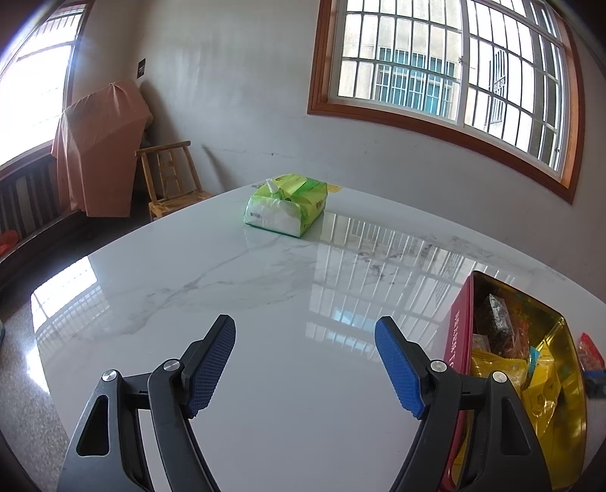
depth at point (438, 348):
7 inches
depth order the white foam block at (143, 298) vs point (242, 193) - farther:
not visible
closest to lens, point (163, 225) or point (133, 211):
point (163, 225)
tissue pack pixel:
(286, 204)
